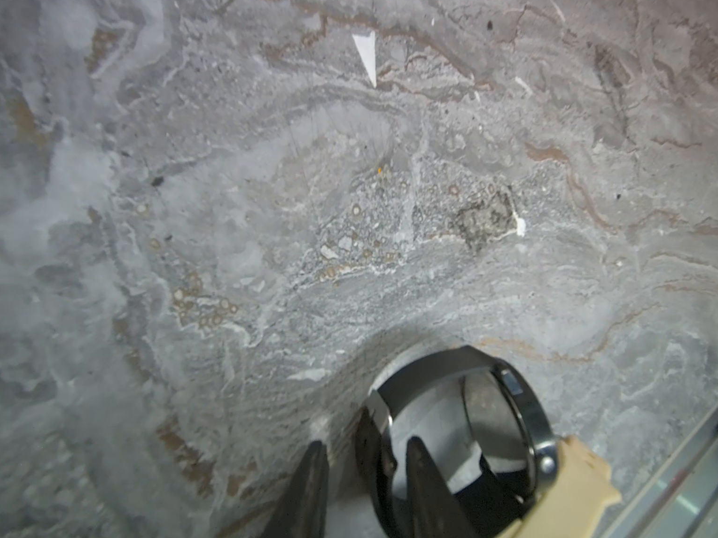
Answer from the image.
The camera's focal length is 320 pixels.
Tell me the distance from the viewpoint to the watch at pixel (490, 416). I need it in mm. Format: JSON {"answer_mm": 103}
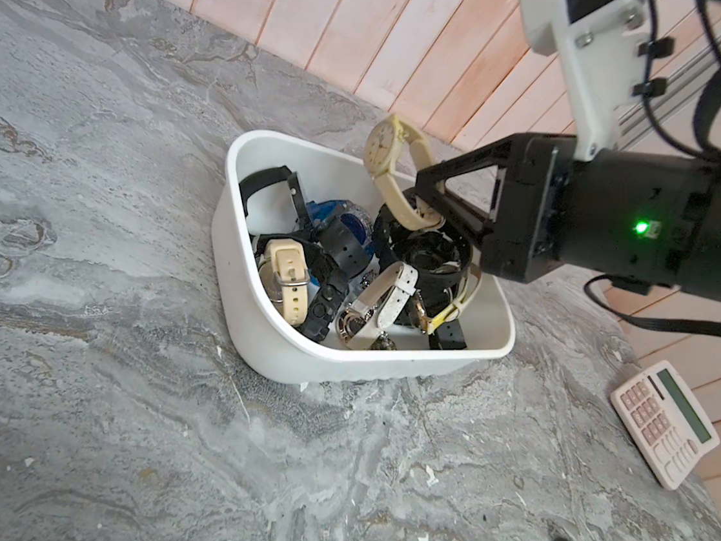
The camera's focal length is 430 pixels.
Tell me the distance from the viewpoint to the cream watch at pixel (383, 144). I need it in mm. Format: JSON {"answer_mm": 275}
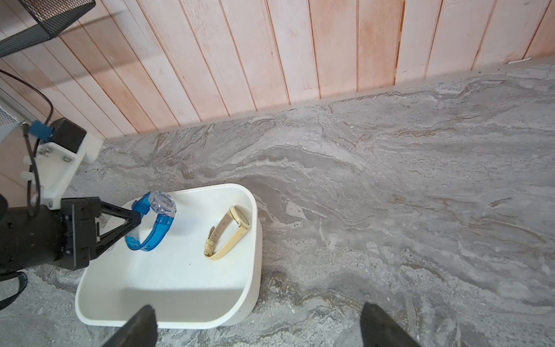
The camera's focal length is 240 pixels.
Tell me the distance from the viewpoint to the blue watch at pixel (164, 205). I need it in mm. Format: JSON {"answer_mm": 321}
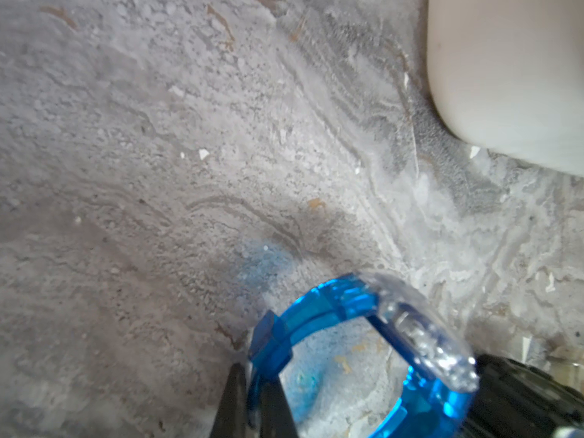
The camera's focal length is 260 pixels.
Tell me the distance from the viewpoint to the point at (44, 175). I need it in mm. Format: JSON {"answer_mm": 68}
